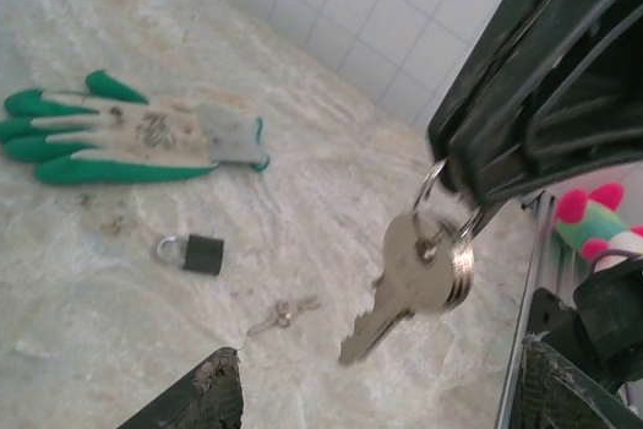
Question: distance left right from fingers to the key at [407, 283]?
Answer: 0.005 m right

Question: Which direction along the image's vertical axis must the gripper shift to point at the key at [407, 283]?
Answer: Up

